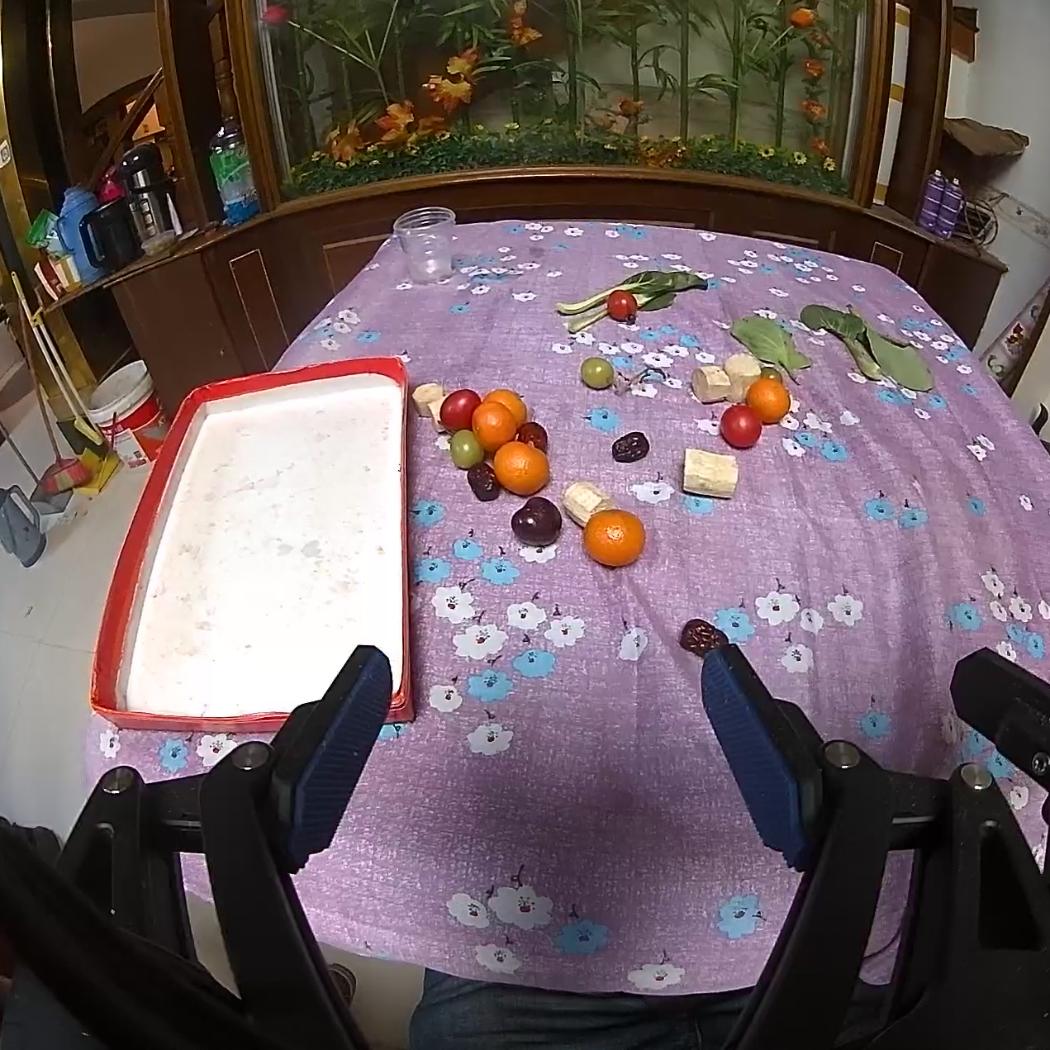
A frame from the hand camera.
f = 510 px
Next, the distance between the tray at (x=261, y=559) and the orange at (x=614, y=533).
In the real scene, the tray at (x=261, y=559) and the orange at (x=614, y=533) are separated by 8.9 inches, point to point.

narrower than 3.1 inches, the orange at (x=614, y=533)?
Yes.

